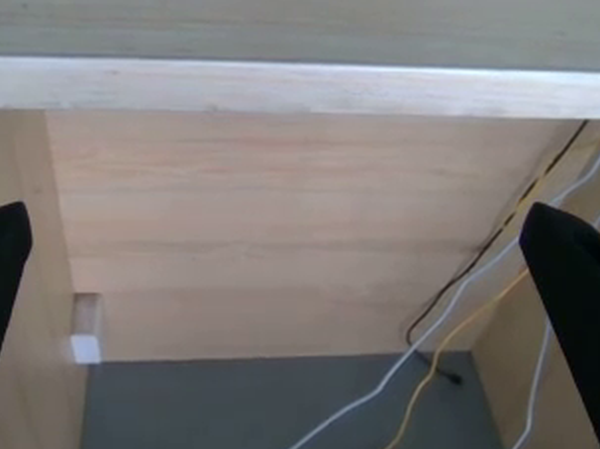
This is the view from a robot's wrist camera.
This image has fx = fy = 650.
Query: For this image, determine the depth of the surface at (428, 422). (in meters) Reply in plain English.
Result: The surface at (428, 422) lies at roughly 1.15 meters from the camera.
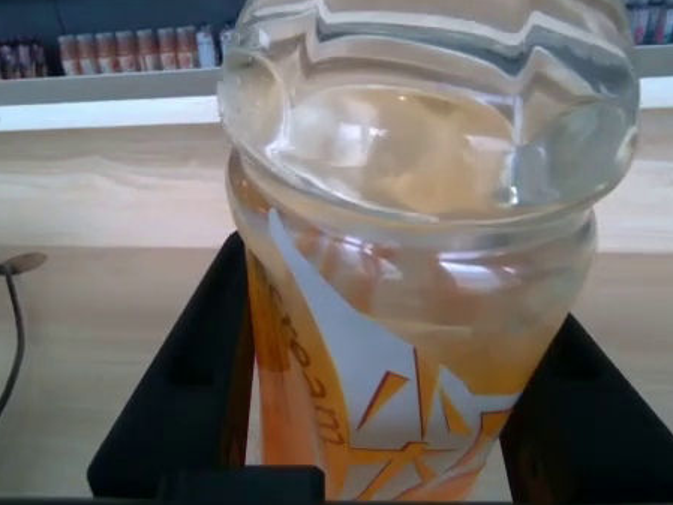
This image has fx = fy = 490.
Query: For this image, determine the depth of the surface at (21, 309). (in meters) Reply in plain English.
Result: The surface at (21, 309) lies at roughly 0.43 meters from the camera.
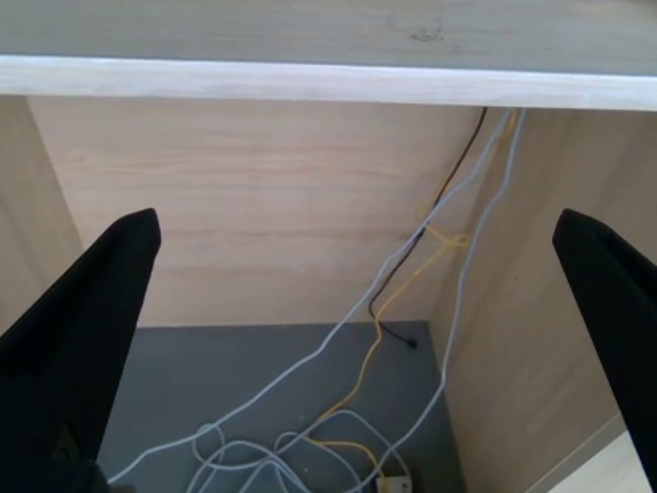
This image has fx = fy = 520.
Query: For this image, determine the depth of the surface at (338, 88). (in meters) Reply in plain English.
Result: The surface at (338, 88) lies at roughly 0.24 meters from the camera.
